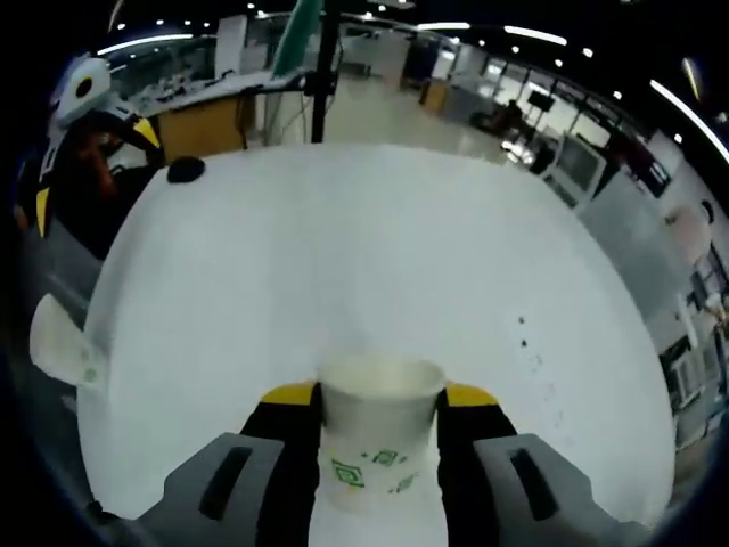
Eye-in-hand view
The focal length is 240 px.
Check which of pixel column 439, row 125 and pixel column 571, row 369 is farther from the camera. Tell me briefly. Pixel column 439, row 125, I'd say.
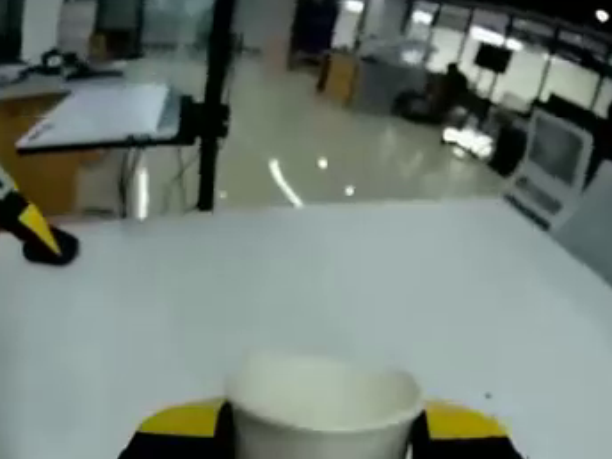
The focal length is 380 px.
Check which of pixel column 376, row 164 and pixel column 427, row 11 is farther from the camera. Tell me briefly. Pixel column 427, row 11, I'd say.
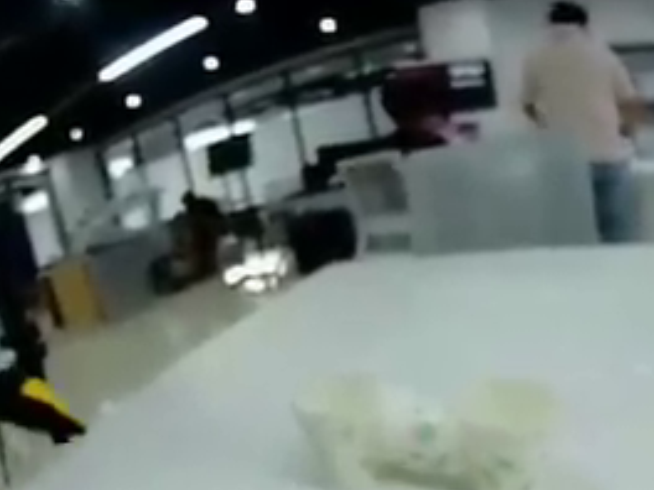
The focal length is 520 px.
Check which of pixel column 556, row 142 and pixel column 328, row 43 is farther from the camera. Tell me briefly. Pixel column 328, row 43, I'd say.
